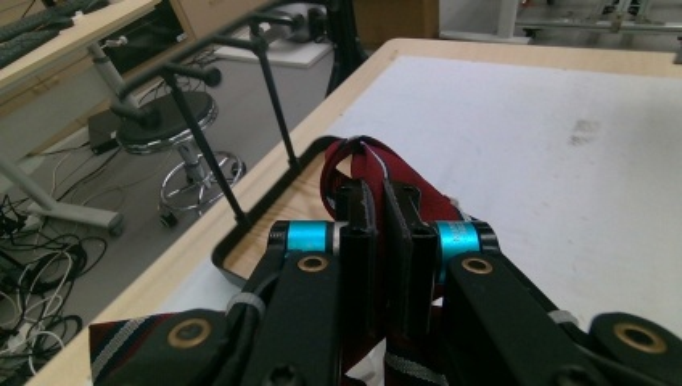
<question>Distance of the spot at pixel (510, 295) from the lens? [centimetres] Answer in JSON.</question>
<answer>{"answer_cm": 6.1}</answer>
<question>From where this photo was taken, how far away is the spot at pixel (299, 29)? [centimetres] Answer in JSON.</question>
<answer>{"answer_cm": 224.2}</answer>
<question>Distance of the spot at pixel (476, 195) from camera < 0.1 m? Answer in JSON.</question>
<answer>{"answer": false}</answer>
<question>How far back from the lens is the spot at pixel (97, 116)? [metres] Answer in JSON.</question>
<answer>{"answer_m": 2.094}</answer>
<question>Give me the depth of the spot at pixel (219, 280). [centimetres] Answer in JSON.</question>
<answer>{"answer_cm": 33.6}</answer>
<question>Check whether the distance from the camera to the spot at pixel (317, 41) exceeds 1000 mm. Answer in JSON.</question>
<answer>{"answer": true}</answer>
